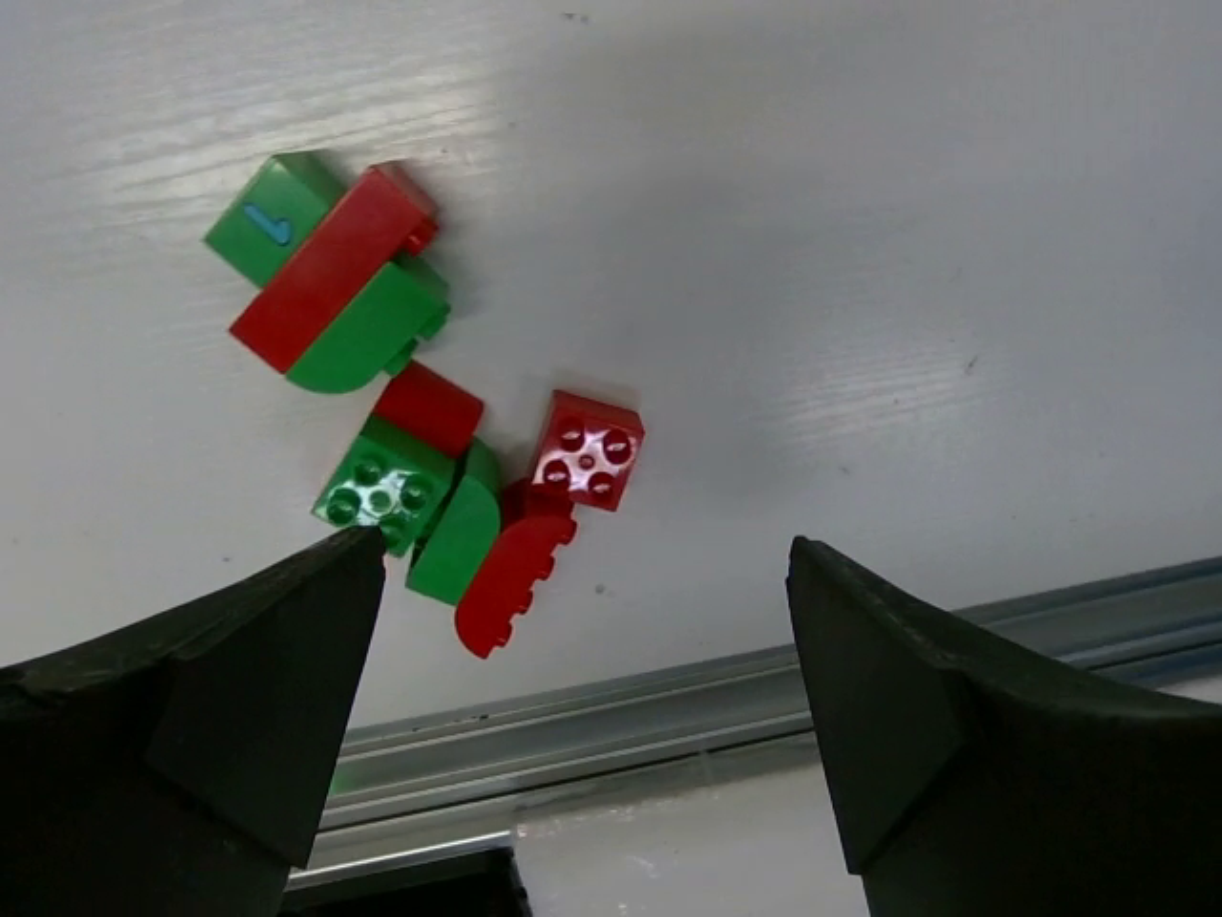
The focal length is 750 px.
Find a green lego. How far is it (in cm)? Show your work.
Location: (392, 478)
Edges: (342, 462), (432, 516)
Size in the image = sqrt((432 - 342)^2 + (516 - 462)^2) = 105 px
True size ≈ 3.1 cm
Distance = focal length * true size / size in the image = 750 * 3.1 / 105 = 22.1 cm
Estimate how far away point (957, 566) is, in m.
0.307
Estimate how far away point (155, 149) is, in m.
0.217
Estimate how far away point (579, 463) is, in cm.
24.9
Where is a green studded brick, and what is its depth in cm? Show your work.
Location: (401, 306)
Edges: (322, 392), (435, 273)
Size in the image = sqrt((435 - 322)^2 + (392 - 273)^2) = 164 px
True size ≈ 4.9 cm
Distance = focal length * true size / size in the image = 750 * 4.9 / 164 = 22.4 cm
